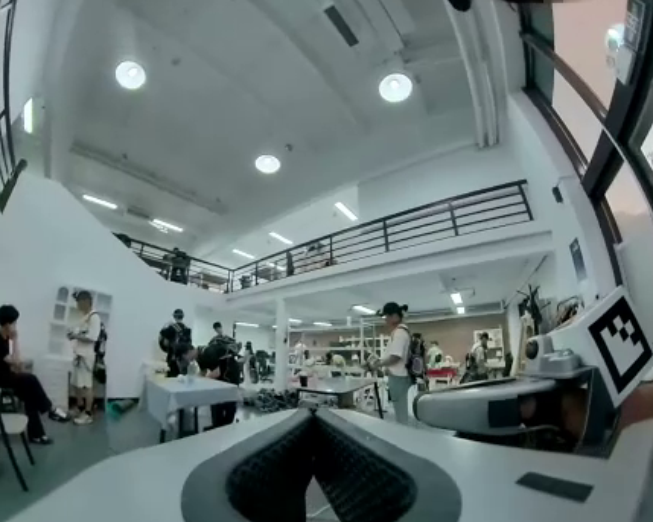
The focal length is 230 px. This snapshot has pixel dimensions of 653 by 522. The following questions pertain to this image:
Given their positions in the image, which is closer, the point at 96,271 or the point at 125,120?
the point at 96,271

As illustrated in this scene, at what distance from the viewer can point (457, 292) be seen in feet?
17.205

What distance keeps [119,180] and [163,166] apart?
190.5 centimetres

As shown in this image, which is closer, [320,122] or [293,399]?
[293,399]

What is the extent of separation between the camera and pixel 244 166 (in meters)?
6.424

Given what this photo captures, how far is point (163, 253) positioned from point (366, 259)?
6250mm

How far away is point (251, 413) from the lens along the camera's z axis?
11.735 ft

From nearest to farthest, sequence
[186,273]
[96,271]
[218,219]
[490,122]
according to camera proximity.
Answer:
[96,271] < [490,122] < [186,273] < [218,219]

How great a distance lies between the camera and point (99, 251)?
10.661 ft

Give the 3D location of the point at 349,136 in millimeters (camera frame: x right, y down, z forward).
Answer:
(602, -3209, 5708)

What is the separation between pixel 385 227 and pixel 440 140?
249.5cm

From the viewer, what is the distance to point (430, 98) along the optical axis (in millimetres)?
4618

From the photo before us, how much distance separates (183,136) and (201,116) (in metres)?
0.854

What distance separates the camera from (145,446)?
162.1 centimetres

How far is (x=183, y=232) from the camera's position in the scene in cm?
919.5

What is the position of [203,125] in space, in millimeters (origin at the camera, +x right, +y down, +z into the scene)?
(-2985, -3487, 5046)

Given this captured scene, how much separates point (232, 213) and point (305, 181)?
10.569 feet

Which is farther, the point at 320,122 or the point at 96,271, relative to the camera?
the point at 320,122

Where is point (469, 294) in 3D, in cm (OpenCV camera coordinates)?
(355.5, 74.2, 524.2)

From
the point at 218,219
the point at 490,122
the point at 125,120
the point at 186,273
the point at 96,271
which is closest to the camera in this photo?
the point at 96,271

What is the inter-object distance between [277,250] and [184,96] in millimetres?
7247

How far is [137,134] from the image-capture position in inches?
188.53

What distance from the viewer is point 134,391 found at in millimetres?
3134
